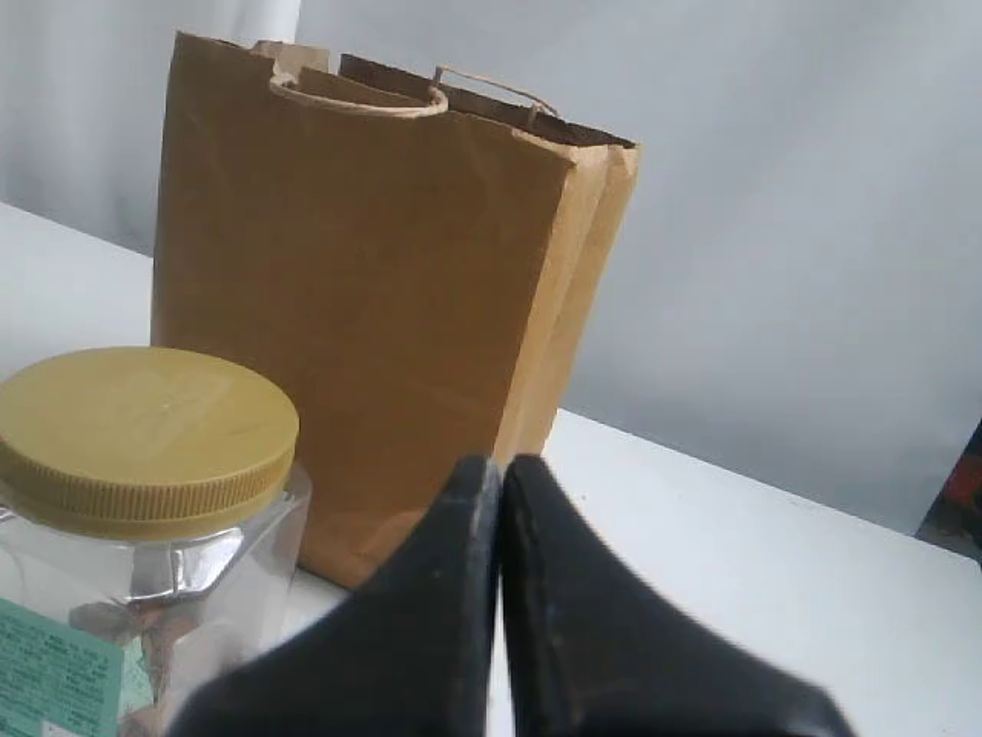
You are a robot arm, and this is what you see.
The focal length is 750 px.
The horizontal offset in the image from the tool tip to the bag seen at (369, 290) is 2.3 inches left.
The horizontal offset in the image from the tool tip to the jar seen at (140, 507) is 4.0 inches left.
